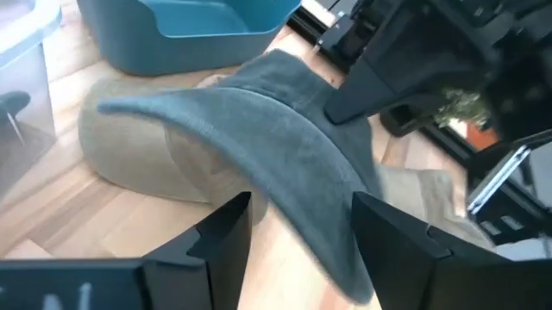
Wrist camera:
Input: In this picture, how far from the camera is the point at x=162, y=288? Give it in mm.
Output: around 41 mm
Input: From where this photo was taken, how far away is the point at x=409, y=251? Give it in mm.
Output: around 67 mm
Input: how far is the point at x=86, y=255 from the point at x=162, y=288 in real life
Give it in mm.
Output: around 252 mm
Input: Need depth of the point at x=86, y=255 from the camera. Give it in mm.
Output: around 236 mm
Input: Roughly how much farther back than the point at x=42, y=55 is the point at x=507, y=181? Give it in mm.
Output: around 393 mm
Input: The point at x=335, y=133 or the point at x=366, y=38: which one is farther away from the camera?
Output: the point at x=366, y=38
